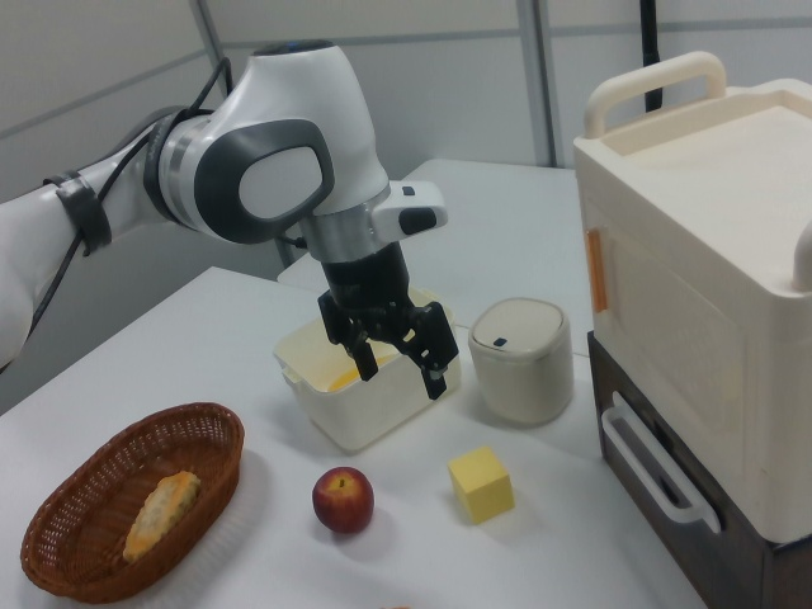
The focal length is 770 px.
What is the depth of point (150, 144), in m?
0.622
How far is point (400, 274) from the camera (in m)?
0.700
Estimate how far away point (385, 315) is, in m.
0.719
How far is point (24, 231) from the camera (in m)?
0.562
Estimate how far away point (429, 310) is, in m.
0.695
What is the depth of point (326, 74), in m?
0.594
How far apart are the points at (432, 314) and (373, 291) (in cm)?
5.7
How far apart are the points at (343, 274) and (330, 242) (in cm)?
3.6
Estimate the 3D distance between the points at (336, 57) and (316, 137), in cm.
6.7
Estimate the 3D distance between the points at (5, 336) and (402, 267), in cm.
33.6
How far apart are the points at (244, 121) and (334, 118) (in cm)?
7.3
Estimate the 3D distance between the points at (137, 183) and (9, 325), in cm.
18.6
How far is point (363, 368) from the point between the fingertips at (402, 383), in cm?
4.6
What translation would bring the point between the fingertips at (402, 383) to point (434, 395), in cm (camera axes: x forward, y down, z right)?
-3.9, 0.7, 3.1
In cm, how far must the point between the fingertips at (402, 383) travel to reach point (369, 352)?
5.0
